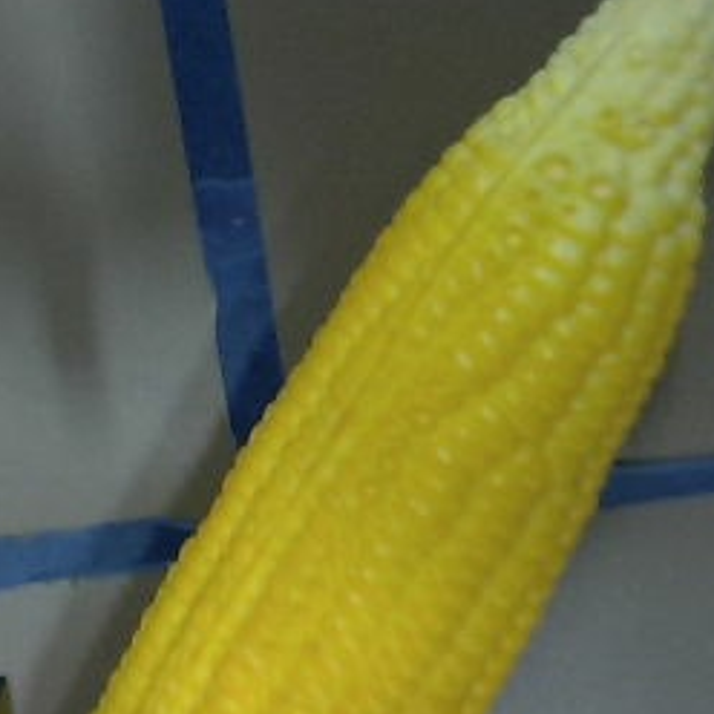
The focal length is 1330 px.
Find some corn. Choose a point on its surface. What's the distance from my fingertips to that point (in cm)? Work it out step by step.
Where the fingertips would meet: pixel (410, 700), depth: about 16.0 cm
Corn: pixel (329, 646), depth: about 18.2 cm
Ahead = object depth - fingertip depth = 18.2 - 16.0 = 2.2 cm
Right of the fingertips: about -0.9 cm
Down from the fingertips: about 0.1 cm
Distance = sqrt(ahead^2 + right^2 + down^2) = sqrt(2.2^2 + (-0.9)^2 + 0.1^2) = 2.4 cm
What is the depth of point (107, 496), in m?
0.226
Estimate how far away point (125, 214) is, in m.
0.215
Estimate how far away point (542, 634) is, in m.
0.234
